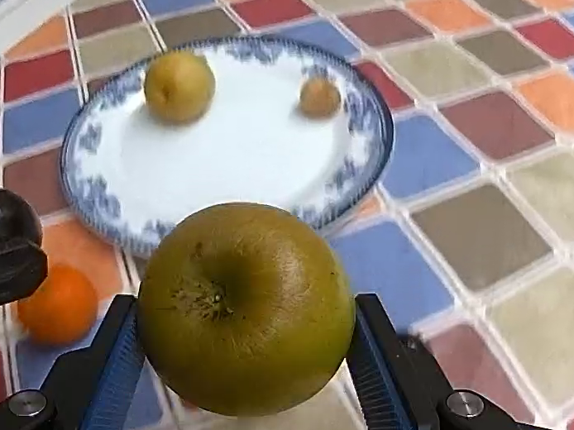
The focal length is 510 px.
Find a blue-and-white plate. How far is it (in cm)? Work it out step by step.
Position in the image: (134, 172)
Edge pixels: (60, 164), (390, 116)
Size in the image = √((390 − 60)² + (164 − 116)²) = 333 px
Actual size ≈ 21.7 cm
Distance = focal length × actual size ÷ size in the image = 510 × 21.7 ÷ 333 = 33.2 cm
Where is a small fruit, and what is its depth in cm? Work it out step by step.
Position in the image: (179, 79)
Edge pixels: (179, 50), (179, 123)
Size in the image = 123 − 50 = 73 px
Actual size ≈ 4.9 cm
Distance = focal length × actual size ÷ size in the image = 510 × 4.9 ÷ 73 = 34.2 cm
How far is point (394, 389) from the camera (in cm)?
8.0
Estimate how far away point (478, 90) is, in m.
0.359
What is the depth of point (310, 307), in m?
0.096
